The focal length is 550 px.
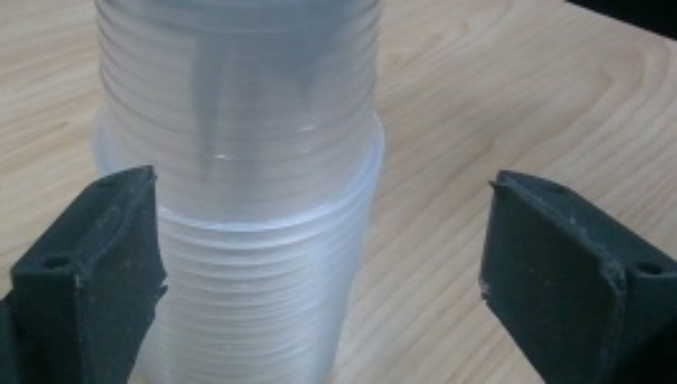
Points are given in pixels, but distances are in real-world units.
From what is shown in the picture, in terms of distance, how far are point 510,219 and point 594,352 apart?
0.03 metres

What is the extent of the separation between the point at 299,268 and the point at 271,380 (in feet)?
0.16

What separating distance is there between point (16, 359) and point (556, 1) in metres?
0.50

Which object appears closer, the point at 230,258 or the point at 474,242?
the point at 230,258

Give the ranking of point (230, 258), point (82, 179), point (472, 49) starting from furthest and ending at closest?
point (472, 49), point (82, 179), point (230, 258)

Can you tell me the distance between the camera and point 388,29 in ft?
1.31

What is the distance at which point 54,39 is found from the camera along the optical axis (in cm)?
34.2

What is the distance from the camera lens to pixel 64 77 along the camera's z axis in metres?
0.31

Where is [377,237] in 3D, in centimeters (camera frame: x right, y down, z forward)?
(1.6, 2.0, 24.4)

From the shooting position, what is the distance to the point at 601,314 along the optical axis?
77mm

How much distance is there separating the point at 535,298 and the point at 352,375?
11.4 cm

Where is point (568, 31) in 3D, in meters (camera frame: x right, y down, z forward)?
(0.169, -0.119, 0.431)

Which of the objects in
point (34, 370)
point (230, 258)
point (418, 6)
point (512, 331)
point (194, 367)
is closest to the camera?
point (34, 370)

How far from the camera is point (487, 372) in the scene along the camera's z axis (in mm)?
201

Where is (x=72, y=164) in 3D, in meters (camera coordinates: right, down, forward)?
(-0.129, -0.014, 0.255)

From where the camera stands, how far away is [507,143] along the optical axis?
12.17 inches

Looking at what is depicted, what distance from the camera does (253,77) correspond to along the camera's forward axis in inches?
3.94

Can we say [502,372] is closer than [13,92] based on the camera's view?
Yes

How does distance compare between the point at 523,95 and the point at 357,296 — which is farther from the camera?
the point at 523,95

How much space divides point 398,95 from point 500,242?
0.24m

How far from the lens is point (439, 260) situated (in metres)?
0.24

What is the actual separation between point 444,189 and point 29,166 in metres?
0.20

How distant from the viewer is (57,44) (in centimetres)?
33.8
